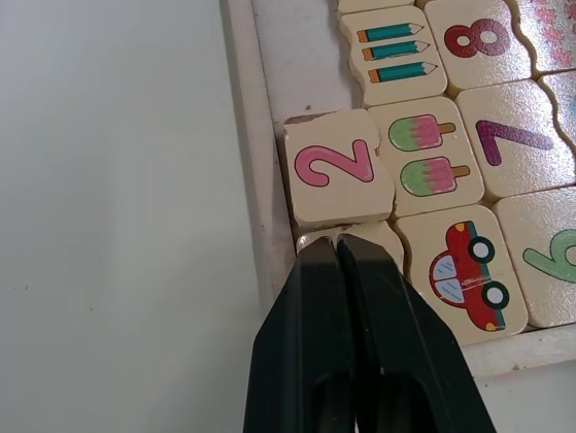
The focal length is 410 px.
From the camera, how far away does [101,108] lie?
0.426 feet

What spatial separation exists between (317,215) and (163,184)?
0.05m

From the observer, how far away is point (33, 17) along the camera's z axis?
0.465 ft

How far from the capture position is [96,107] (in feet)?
0.43

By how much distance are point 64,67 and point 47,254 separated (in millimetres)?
64

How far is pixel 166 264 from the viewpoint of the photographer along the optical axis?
4.50 inches

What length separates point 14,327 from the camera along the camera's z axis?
111 mm

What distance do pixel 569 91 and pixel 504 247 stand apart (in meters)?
0.06

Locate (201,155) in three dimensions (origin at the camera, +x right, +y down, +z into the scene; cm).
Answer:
(-2.6, -1.9, 12.4)

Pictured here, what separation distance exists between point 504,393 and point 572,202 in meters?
0.06

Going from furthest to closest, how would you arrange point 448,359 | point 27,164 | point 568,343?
point 27,164 → point 568,343 → point 448,359

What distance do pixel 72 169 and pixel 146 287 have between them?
4.5cm

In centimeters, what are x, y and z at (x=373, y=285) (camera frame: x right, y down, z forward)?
(1.6, 1.3, 7.6)

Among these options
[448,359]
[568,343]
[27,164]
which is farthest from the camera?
[27,164]

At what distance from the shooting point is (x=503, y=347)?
101 mm

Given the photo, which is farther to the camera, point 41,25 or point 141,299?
point 41,25

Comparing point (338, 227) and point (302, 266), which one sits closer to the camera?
point (302, 266)

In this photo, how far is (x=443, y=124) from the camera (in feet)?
0.39

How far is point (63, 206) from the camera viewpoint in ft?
0.40

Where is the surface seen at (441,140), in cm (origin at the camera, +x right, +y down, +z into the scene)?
(4.5, -2.2, 11.7)

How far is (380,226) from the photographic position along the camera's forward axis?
111mm

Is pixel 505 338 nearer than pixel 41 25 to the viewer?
Yes

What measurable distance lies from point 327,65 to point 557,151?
0.07m
